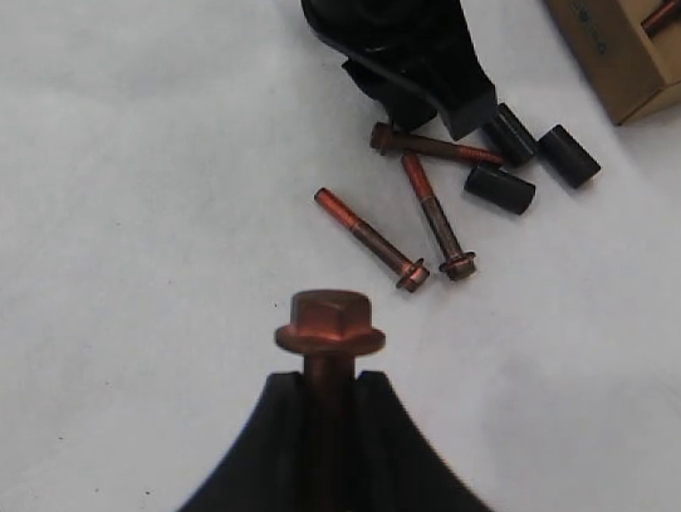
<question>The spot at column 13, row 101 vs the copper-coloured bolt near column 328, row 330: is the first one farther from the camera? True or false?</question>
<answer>True.</answer>
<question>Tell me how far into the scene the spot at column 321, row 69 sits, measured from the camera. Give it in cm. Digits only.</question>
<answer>36.1</answer>
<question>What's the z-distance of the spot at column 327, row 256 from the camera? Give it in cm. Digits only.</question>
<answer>33.6</answer>
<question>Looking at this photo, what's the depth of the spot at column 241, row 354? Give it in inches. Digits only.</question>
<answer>12.7</answer>
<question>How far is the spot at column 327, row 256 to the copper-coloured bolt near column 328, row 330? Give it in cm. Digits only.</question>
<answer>23.0</answer>
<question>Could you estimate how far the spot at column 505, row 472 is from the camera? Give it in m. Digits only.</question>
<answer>0.318</answer>
